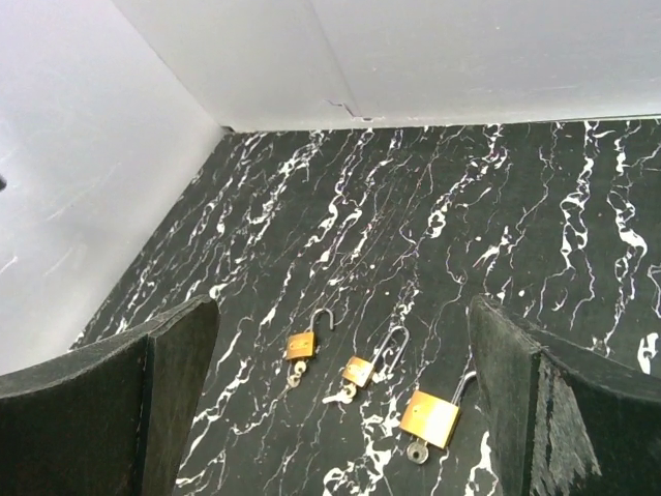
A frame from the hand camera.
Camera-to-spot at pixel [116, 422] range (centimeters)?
9.1
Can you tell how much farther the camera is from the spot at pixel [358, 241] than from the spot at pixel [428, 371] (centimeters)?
15.5
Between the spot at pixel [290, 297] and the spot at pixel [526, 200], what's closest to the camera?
spot at pixel [526, 200]
